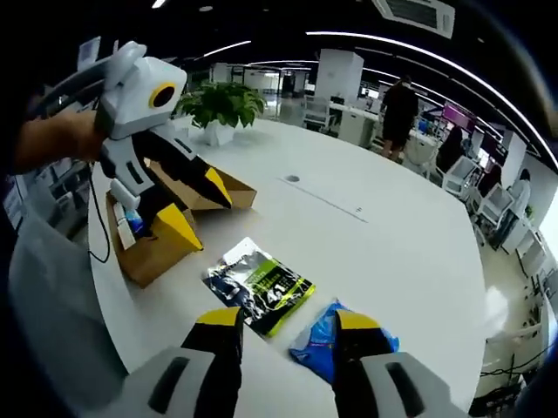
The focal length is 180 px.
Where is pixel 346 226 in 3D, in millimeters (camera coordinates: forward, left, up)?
(409, -137, -6)

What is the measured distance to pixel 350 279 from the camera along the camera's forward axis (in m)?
0.306

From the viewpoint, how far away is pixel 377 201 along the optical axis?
1.653 feet

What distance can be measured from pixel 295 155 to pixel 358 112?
8.885ft

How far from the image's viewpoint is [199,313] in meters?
0.237

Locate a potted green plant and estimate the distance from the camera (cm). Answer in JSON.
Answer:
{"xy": [220, 109], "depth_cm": 59.0}

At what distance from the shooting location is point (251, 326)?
0.232 metres

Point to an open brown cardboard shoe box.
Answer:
(161, 236)

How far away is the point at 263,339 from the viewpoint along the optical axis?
221 millimetres

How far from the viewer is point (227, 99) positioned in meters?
0.578

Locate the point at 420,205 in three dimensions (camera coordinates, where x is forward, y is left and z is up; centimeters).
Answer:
(52.3, -47.0, 6.4)

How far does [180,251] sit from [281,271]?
188 millimetres

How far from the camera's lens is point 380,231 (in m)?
0.408

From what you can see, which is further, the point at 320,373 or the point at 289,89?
the point at 289,89

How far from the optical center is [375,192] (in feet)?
1.781

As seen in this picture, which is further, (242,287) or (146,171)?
(242,287)

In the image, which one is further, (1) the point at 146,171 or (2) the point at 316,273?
(2) the point at 316,273

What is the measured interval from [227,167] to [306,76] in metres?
5.944

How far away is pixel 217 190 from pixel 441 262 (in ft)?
1.683
